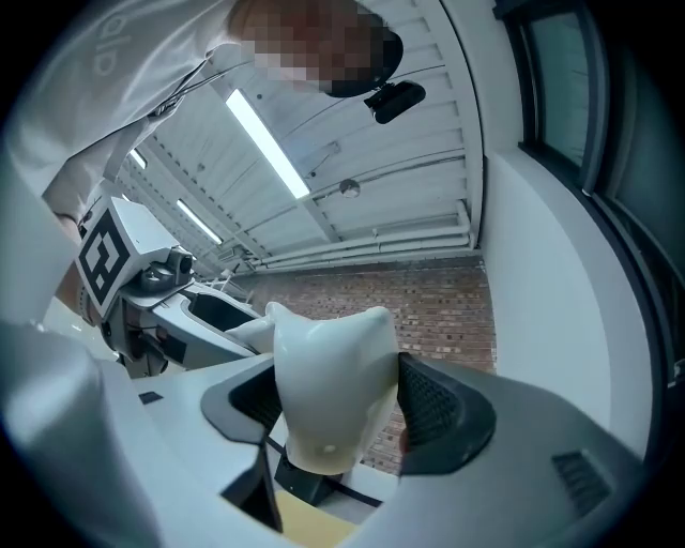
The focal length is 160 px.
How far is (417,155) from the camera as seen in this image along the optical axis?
1.316 m

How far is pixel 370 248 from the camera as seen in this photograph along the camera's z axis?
206.9cm

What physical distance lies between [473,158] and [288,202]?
2370 millimetres

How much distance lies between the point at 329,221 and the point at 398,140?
1423 millimetres

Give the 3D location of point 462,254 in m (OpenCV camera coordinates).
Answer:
(1.464, -0.239, 1.638)

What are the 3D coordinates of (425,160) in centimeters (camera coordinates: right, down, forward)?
(87.1, -115.4, 132.1)

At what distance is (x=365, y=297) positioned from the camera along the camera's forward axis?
2061 mm

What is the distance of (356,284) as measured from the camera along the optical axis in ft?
7.405

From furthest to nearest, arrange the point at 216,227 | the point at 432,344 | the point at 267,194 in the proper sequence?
the point at 216,227, the point at 267,194, the point at 432,344

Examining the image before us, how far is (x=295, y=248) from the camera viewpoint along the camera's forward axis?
3.225m

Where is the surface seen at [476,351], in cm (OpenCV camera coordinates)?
(122.1, 68.5, 109.9)

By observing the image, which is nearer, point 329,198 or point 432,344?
point 432,344

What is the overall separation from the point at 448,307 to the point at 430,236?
774 millimetres

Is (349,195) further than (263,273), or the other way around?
(263,273)

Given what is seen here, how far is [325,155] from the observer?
1.582 m

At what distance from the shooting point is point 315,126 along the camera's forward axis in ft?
4.386

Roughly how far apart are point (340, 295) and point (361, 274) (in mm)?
427

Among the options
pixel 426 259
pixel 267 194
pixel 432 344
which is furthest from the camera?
pixel 267 194

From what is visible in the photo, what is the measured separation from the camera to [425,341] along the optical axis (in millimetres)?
1396

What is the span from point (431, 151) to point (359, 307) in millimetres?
1918

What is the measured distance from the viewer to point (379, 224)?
2168mm

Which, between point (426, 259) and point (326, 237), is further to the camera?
point (326, 237)

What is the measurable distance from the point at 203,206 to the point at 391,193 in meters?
3.561
